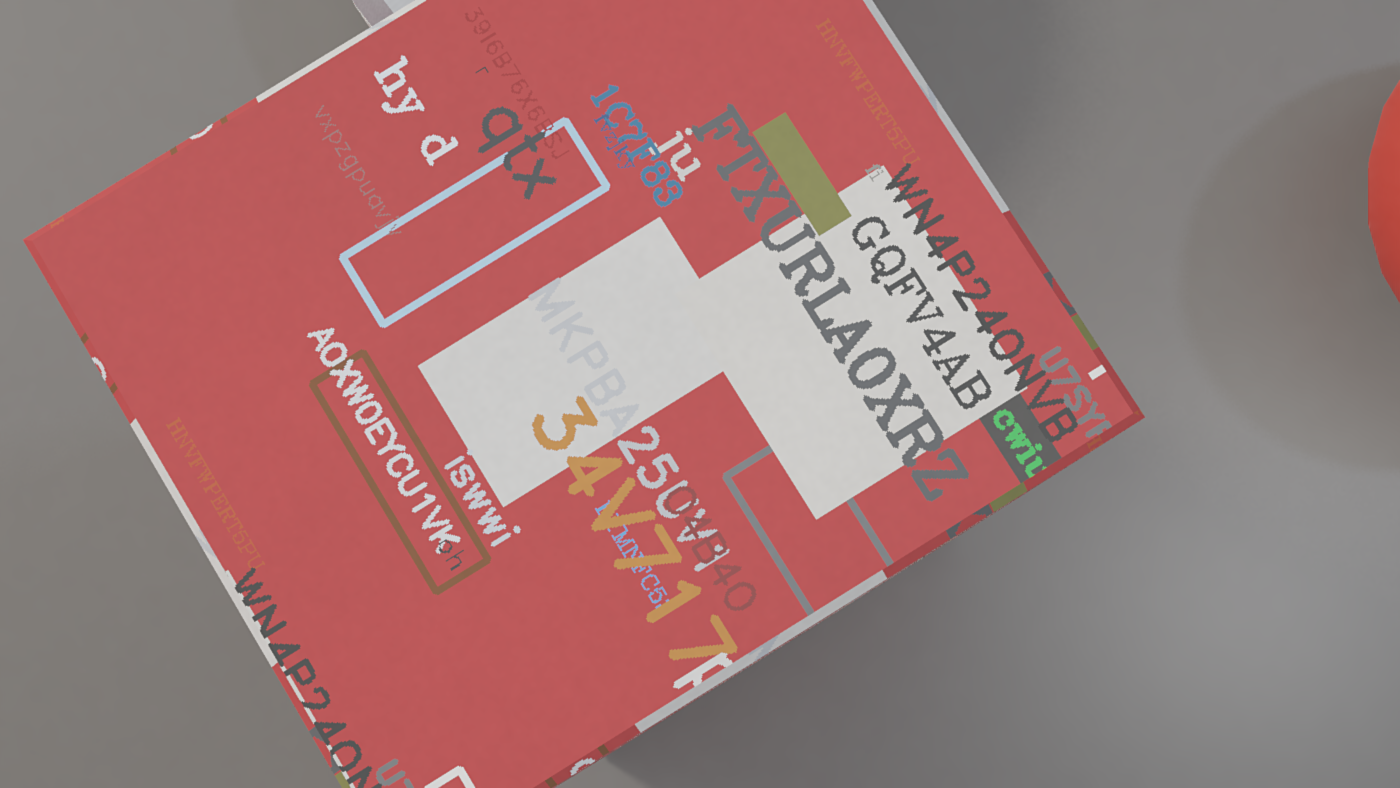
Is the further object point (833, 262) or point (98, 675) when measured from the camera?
point (98, 675)

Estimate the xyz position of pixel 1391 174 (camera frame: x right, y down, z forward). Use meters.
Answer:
(0.107, -0.034, 0.321)

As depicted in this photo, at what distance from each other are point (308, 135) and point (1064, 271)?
0.209 m

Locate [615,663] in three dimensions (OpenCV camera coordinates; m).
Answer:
(-0.007, 0.022, 0.167)

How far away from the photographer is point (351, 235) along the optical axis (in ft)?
0.566

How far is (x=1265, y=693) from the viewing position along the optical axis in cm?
34.9

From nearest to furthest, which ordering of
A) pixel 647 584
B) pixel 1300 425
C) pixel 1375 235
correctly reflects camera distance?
pixel 647 584 → pixel 1375 235 → pixel 1300 425

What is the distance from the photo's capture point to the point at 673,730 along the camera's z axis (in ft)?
1.157

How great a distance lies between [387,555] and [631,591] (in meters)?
0.020

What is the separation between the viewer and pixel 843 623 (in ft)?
1.160

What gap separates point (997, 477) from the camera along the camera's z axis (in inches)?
6.61

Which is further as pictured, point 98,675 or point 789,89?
point 98,675

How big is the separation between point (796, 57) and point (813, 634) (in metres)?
0.194

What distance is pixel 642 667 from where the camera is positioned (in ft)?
0.548

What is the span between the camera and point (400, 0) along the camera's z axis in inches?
13.14

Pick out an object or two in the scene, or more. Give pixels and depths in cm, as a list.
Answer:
- box [572, 361]: 17.0 cm

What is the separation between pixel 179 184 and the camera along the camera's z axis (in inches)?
6.83

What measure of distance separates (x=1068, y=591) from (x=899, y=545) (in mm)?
192
